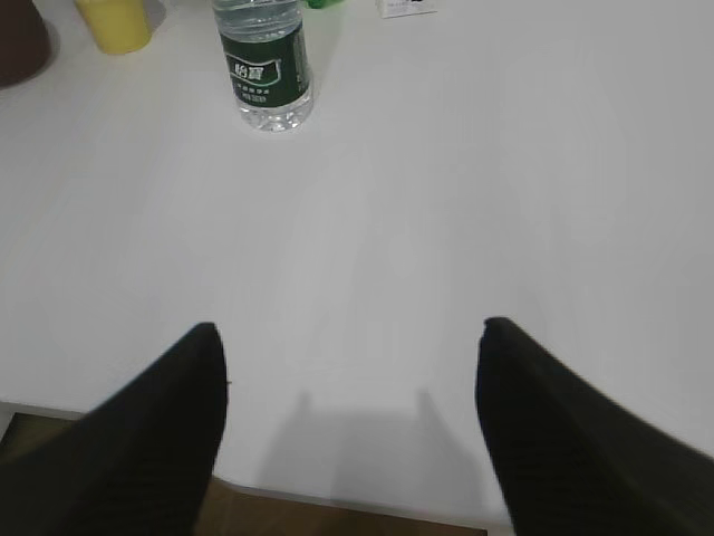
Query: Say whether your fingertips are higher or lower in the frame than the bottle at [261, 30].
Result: Lower.
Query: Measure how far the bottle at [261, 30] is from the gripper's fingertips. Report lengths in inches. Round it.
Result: Roughly 12 inches.
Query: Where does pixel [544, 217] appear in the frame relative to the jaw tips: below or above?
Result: Above.
